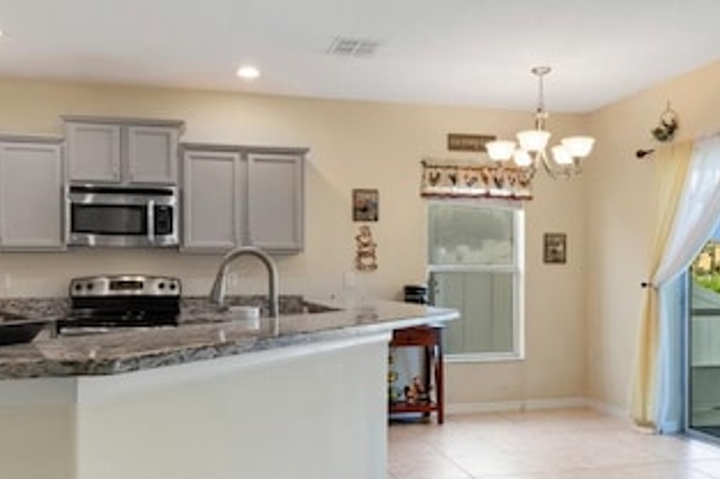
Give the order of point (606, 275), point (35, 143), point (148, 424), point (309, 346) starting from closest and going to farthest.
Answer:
point (148, 424), point (309, 346), point (35, 143), point (606, 275)

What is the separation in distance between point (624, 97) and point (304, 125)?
2.69 metres

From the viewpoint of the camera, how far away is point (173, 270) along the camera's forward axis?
5655 millimetres

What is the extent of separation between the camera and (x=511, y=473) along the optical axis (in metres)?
4.38

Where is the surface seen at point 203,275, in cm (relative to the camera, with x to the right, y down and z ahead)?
(-126, 29, 571)

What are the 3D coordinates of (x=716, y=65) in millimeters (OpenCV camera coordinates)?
(2481, -1208, 4963)

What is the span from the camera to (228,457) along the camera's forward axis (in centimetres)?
194

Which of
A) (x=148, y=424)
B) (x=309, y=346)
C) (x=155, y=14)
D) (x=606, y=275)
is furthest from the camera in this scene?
(x=606, y=275)

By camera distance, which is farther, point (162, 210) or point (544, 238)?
point (544, 238)

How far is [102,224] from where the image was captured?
5.23 meters

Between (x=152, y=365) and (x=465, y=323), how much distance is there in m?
5.08

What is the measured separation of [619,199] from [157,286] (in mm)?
3863

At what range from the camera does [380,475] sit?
277 centimetres

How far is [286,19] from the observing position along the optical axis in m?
4.14

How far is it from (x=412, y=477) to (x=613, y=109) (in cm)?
370

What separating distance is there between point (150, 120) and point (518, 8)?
9.46ft

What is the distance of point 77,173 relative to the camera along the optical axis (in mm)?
5236

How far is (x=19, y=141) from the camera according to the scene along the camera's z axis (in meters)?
5.15

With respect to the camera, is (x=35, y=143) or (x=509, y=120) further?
(x=509, y=120)

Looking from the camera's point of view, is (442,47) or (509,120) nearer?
(442,47)

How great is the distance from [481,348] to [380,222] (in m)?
1.48

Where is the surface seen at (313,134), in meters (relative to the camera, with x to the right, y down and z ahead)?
(-0.39, -0.88, 5.98)

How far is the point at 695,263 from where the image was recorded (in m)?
5.46
